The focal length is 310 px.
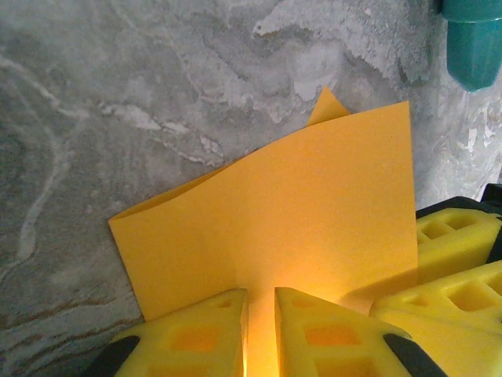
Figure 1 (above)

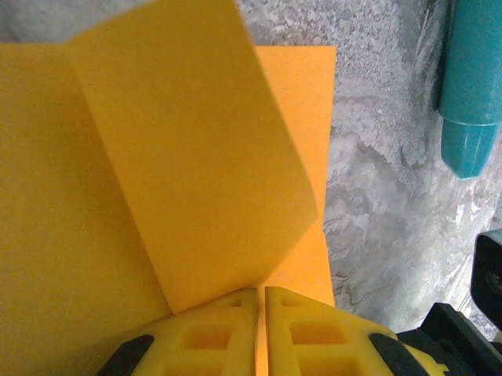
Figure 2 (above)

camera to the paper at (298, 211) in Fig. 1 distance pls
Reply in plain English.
I'd say 0.09 m.
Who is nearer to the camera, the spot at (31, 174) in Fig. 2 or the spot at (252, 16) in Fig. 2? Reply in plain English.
The spot at (31, 174) in Fig. 2 is nearer.
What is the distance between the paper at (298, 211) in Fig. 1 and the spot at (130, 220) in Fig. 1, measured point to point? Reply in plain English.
Approximately 0.05 m.
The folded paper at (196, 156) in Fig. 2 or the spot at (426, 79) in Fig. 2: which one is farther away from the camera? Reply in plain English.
It would be the spot at (426, 79) in Fig. 2.
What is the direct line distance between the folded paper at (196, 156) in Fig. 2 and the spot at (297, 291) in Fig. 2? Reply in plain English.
It's about 0.07 m.
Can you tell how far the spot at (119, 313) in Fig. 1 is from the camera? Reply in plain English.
Depth: 0.07 m.
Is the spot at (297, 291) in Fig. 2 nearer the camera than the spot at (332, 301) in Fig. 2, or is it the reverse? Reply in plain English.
the spot at (297, 291) in Fig. 2
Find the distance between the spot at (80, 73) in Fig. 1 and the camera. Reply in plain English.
0.05 m from the camera.
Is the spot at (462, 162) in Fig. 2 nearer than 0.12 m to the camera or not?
No
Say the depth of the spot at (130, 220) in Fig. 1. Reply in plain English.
0.06 m or so.
